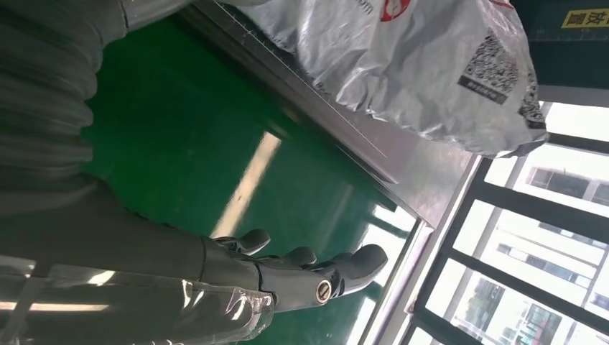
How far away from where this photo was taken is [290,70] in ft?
0.670

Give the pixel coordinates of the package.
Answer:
(416, 65)
